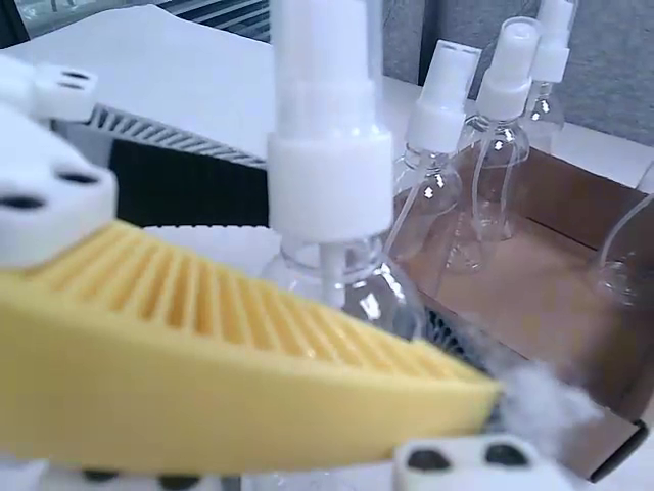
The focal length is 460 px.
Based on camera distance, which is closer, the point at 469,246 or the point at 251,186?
the point at 251,186

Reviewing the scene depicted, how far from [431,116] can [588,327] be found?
6.37 inches

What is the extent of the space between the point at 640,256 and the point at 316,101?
0.24 m

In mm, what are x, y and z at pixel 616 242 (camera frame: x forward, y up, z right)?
(274, 2, 166)

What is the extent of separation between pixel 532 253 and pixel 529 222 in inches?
1.26

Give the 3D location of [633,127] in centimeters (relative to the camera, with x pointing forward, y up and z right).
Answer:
(37.8, 9.7, 24.3)

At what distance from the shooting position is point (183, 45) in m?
0.58

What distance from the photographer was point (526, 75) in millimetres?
210

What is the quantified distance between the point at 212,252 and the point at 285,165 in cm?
22.0

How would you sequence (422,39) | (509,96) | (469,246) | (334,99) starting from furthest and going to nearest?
(422,39)
(469,246)
(509,96)
(334,99)

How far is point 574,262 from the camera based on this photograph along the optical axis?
11.66 inches

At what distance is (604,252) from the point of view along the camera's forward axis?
282mm

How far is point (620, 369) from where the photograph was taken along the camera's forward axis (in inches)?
9.54

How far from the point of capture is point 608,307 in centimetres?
27.1

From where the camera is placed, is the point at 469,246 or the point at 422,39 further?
the point at 422,39

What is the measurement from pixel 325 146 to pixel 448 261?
0.21 m

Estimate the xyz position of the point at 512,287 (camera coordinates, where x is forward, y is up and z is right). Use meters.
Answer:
(0.284, -0.026, 0.108)

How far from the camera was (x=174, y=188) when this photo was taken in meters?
0.11

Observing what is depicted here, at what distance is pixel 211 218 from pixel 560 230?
0.892 feet

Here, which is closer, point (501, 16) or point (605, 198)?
point (605, 198)

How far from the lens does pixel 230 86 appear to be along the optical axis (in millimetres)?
501

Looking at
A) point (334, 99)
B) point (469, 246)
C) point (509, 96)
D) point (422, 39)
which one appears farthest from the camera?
point (422, 39)

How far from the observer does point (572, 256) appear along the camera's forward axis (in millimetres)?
300
